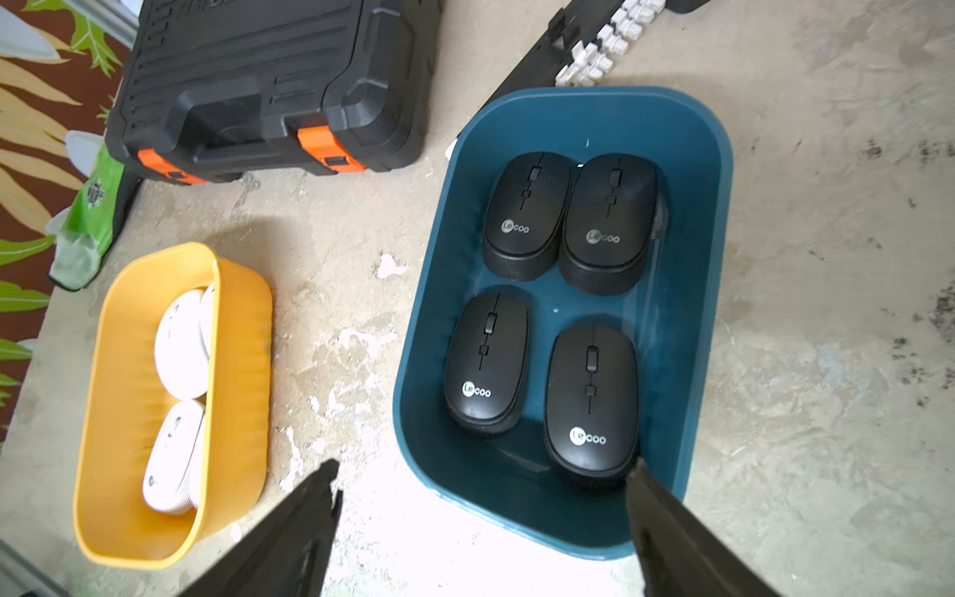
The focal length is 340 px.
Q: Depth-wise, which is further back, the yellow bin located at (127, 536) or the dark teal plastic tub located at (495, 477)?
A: the yellow bin
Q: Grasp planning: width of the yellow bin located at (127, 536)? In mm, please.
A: about 171 mm
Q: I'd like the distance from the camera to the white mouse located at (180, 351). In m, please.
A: about 0.331 m
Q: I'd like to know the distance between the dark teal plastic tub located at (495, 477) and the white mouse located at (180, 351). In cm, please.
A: about 33.0 cm
